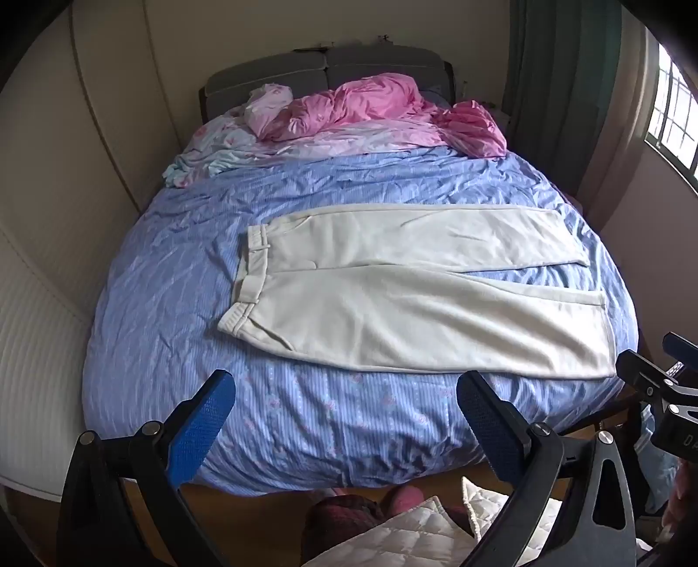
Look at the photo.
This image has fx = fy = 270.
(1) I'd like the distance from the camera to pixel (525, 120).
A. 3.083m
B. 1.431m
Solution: B. 1.431m
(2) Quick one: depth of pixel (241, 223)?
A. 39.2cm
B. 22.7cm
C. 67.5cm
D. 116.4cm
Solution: C. 67.5cm
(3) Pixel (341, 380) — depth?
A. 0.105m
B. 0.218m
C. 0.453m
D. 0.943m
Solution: C. 0.453m
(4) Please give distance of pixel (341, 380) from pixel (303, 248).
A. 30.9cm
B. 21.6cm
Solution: A. 30.9cm
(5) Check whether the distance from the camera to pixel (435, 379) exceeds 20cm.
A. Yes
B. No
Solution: A. Yes
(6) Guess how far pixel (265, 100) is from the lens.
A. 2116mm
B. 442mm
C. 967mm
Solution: C. 967mm
